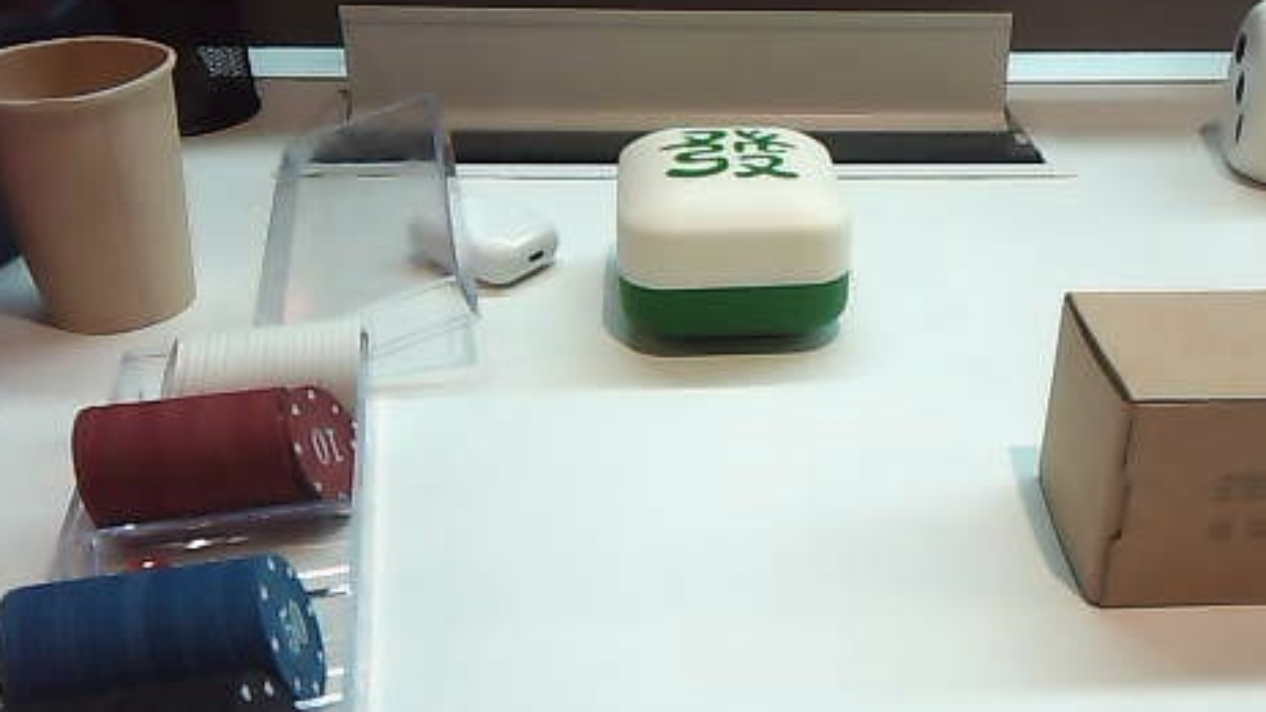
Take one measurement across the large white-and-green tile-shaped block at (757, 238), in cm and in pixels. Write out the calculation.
Actual size ≈ 8.4 cm
Edges: (615, 238), (849, 238)
Size in the image = 849 - 615 = 234 px
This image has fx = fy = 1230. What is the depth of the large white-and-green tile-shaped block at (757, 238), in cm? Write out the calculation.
Distance from the camera = focal length · actual size / size in the image = 1230 · 8.4 / 234 = 44.2 cm
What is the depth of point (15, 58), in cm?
45.2
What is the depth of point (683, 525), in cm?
37.2
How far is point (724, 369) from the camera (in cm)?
45.2
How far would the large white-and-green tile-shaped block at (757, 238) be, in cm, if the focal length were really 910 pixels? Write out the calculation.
Distance from the camera = focal length · actual size / size in the image = 910 · 8.4 / 234 = 32.7 cm
